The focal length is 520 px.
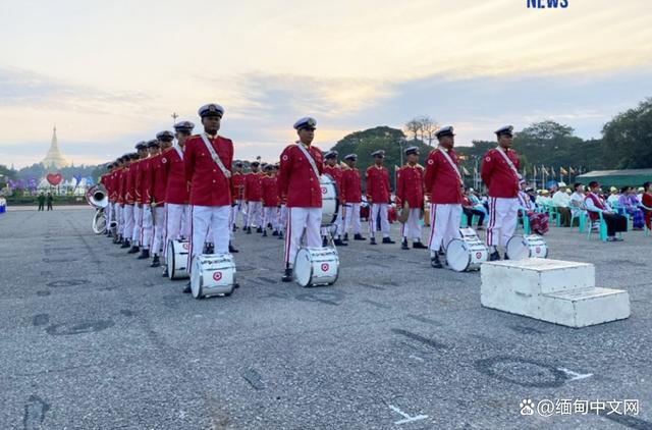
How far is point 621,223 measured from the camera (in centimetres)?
1428

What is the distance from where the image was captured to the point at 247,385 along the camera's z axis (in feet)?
12.1

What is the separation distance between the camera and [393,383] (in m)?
3.68

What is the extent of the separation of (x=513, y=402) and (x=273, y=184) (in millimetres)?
15427

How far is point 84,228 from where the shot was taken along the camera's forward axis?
22.5 metres

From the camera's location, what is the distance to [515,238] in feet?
29.7

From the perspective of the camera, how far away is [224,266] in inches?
267

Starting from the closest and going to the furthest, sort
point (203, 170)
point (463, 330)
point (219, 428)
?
point (219, 428)
point (463, 330)
point (203, 170)

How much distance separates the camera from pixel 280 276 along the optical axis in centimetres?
862

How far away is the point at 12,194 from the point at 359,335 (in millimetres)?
87384

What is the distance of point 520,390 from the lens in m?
3.53

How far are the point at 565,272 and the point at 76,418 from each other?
15.6 ft

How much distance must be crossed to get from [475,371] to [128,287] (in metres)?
5.55

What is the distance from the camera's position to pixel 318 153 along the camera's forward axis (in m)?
8.29

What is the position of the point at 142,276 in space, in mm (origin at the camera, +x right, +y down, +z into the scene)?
(-3115, 1044, 8773)

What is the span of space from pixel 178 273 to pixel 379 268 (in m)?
3.45

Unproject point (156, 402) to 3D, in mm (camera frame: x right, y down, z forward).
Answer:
(-1108, 1228, 3385)

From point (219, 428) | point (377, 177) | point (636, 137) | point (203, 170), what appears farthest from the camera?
point (636, 137)

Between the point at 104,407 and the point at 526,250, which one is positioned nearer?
the point at 104,407

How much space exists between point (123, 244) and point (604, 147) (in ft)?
254

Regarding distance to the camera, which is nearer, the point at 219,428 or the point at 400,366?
the point at 219,428

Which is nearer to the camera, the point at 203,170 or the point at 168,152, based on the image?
the point at 203,170

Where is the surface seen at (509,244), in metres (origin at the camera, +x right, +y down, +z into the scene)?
(3.25, 0.51, 9.16)
